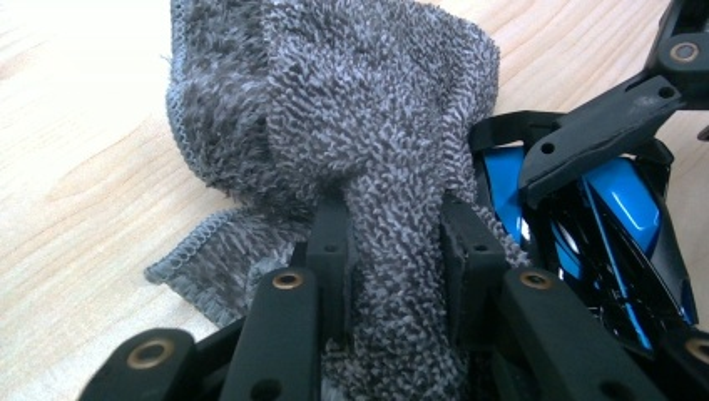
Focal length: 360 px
the spot at column 617, row 131 distance to camera: 9 centimetres.
sensor-to-grey terry cloth at column 351, row 101 distance: 8 centimetres.
the grey terry cloth at column 351, row 101–the spot at column 617, row 131 distance: 6 centimetres.
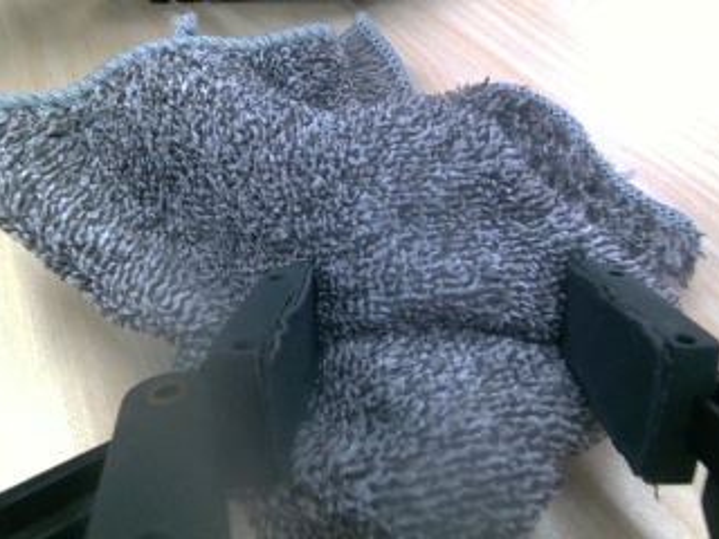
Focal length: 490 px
the grey terry cloth at column 374, row 225 distance to camera: 10 centimetres.
sensor-to-spot at column 421, row 315 distance: 9 centimetres.
the grey terry cloth at column 374, row 225–the spot at column 344, row 382 distance: 3 centimetres.
